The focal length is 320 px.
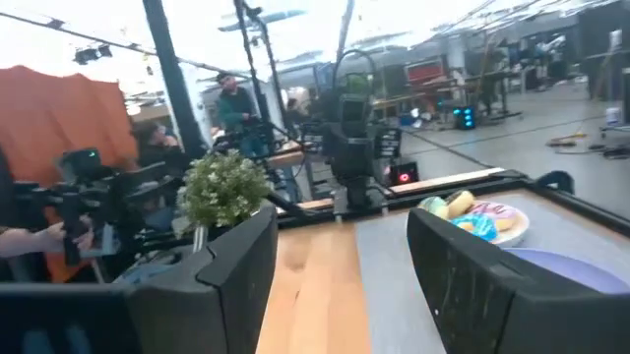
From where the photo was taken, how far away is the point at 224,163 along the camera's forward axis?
637 millimetres

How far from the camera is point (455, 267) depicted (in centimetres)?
7.8

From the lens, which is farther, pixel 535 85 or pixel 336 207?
pixel 535 85

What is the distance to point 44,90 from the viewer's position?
7.804 feet

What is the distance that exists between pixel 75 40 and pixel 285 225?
11.893 ft

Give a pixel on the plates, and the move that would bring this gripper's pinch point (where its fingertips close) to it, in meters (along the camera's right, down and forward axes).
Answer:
(573, 267), offset (0.303, 0.091, 0.274)

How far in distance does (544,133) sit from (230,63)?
4.31 metres

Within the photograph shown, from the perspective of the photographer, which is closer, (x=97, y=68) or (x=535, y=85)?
(x=97, y=68)

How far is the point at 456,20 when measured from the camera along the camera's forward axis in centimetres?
483.0

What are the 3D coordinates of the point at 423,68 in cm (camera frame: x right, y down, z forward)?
(172.3, -171.6, 501.4)

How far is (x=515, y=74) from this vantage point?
4885 millimetres

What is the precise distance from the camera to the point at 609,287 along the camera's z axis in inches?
13.46

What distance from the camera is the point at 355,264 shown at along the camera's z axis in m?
0.54

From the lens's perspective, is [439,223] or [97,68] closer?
[439,223]

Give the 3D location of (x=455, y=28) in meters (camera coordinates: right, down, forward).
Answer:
(2.158, -2.286, 4.857)

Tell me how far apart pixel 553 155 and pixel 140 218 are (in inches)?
161.73

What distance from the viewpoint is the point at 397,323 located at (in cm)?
38.3

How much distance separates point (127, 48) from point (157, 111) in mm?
884
